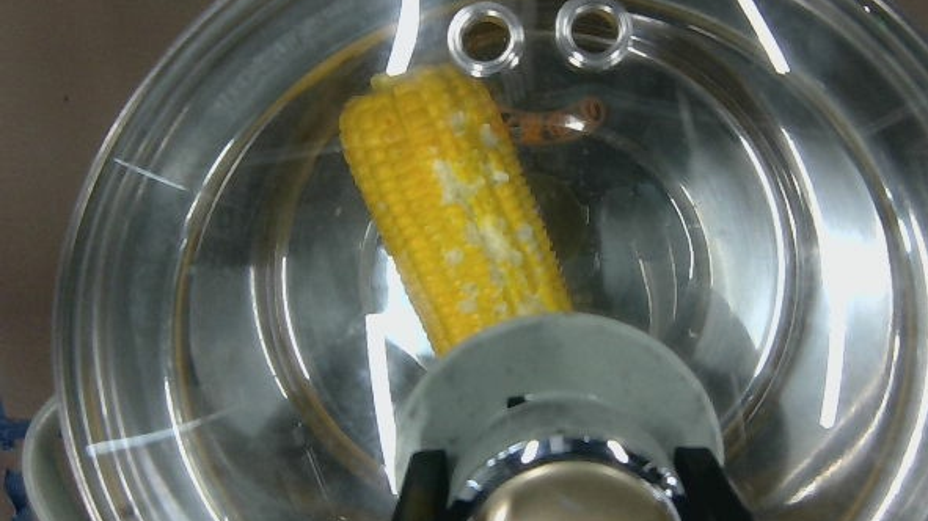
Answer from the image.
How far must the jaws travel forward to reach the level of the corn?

2.6 inches

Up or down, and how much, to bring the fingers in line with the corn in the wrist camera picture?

Up: 2.2 inches

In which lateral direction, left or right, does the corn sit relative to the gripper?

Left

